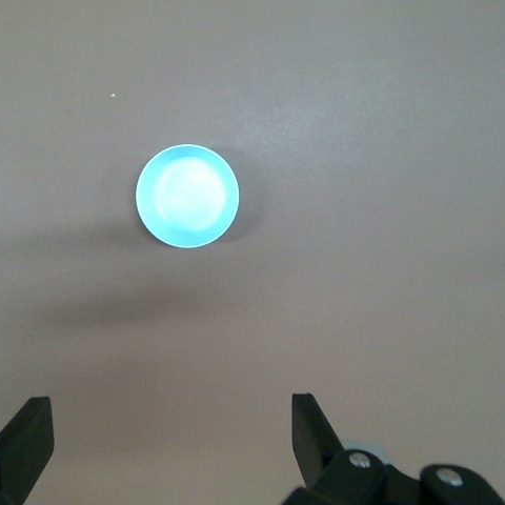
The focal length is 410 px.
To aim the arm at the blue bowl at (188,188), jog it 0.1 cm right and 10.0 cm up.
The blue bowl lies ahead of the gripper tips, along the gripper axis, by 36.1 cm.
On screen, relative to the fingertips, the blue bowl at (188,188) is higher.
